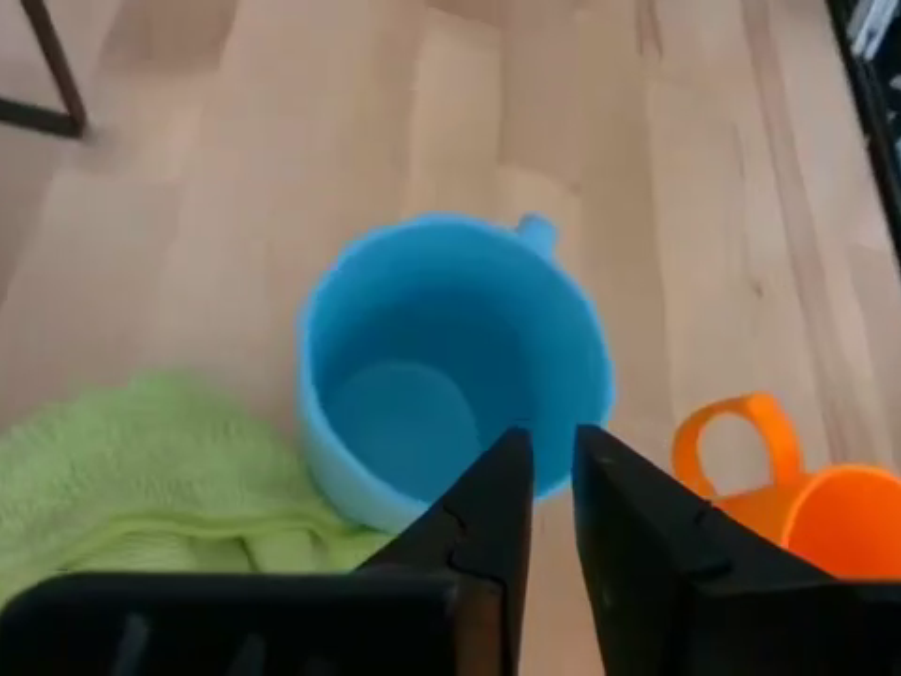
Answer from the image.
1. Suppose the orange mug at column 826, row 517 stays put and the blue mug at column 449, row 376 is blown toward it. Would the blue mug at column 449, row 376 drift to the right in the photo?
(a) yes
(b) no
a
2. Which way, right or left, should the view swing so the shot moves off the blue mug at column 449, row 376 and onto the orange mug at column 826, row 517?
(a) left
(b) right
b
3. If the photo is revealed on screen with a downward wipe, which of the orange mug at column 826, row 517 or the blue mug at column 449, row 376 shows up first?
(a) the orange mug
(b) the blue mug
b
